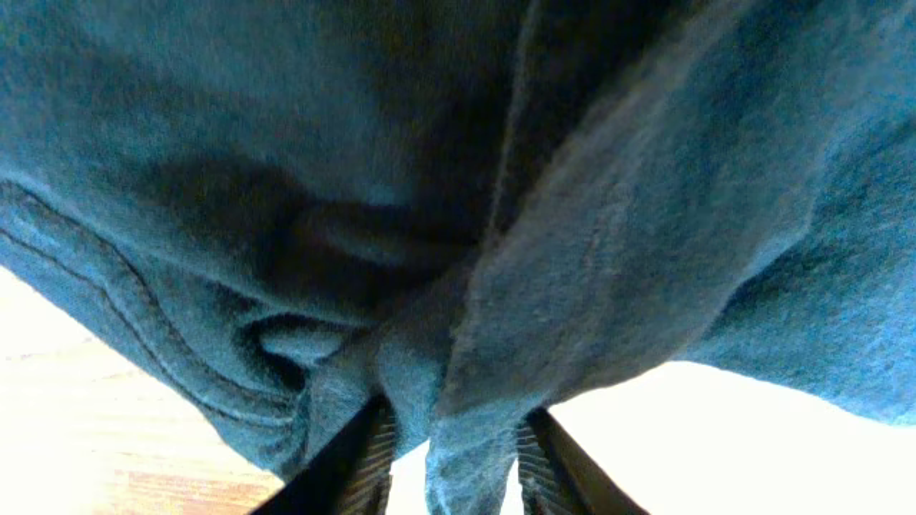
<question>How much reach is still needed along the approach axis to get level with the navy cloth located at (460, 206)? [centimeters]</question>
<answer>0.6 centimeters</answer>
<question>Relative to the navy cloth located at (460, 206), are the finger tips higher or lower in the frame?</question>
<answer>lower</answer>
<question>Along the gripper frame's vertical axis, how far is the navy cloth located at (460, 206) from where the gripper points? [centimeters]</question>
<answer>up: 4.4 centimeters</answer>
